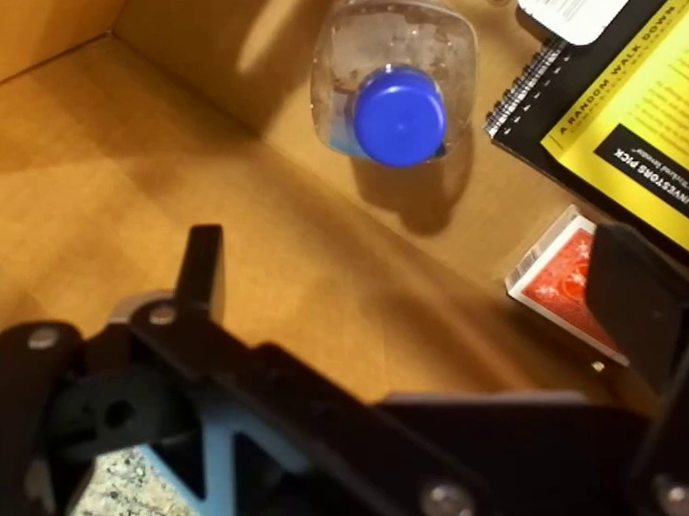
The estimated width of the blue cap near x=401, y=119 is 3 cm.
Looking through the camera, the blue cap near x=401, y=119 is about 22 cm away.
Looking through the camera, the box near x=41, y=105 is about 27 cm away.
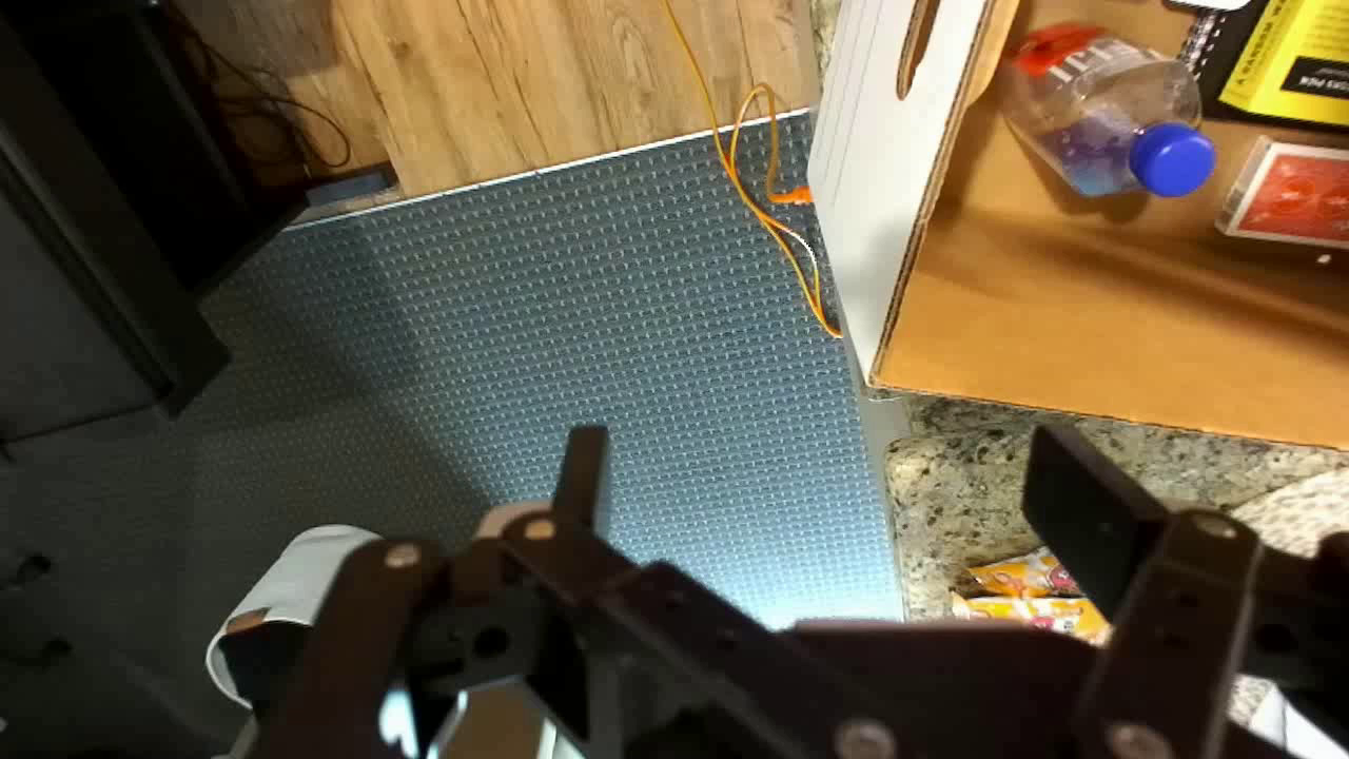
Looking through the camera, the box near x=1047, y=298 is about 42 cm away.
Looking through the camera, the blue cap near x=1173, y=156 is about 35 cm away.
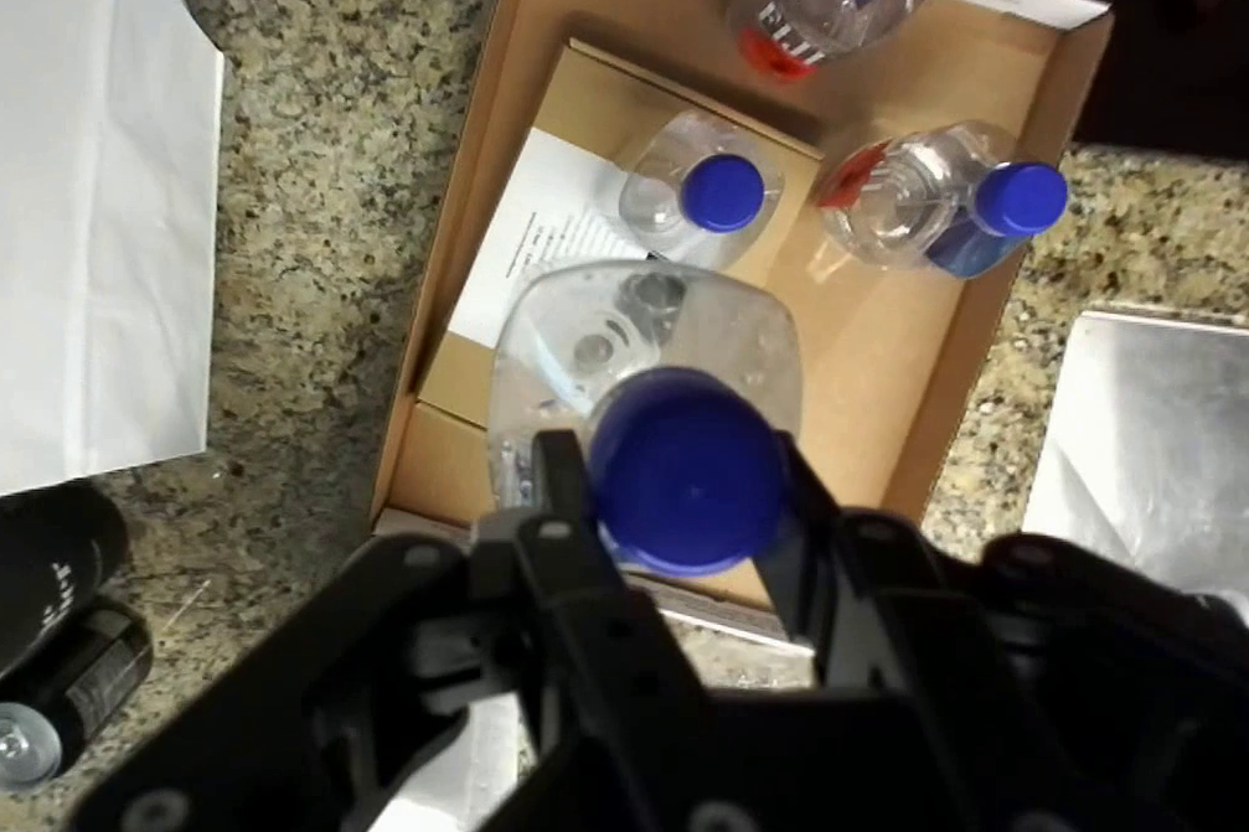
Looking through the camera, the box near x=981, y=63 is about 54 cm away.
Looking through the camera, the blue cap near x=684, y=450 is about 15 cm away.
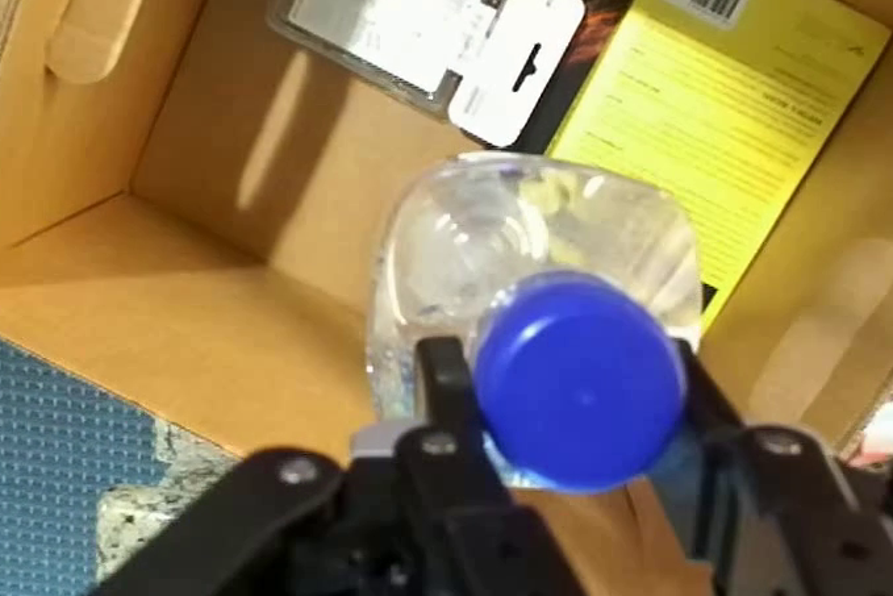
Looking through the camera, the box near x=184, y=173 is about 65 cm away.
Looking through the camera, the yellow book near x=733, y=67 is about 56 cm away.
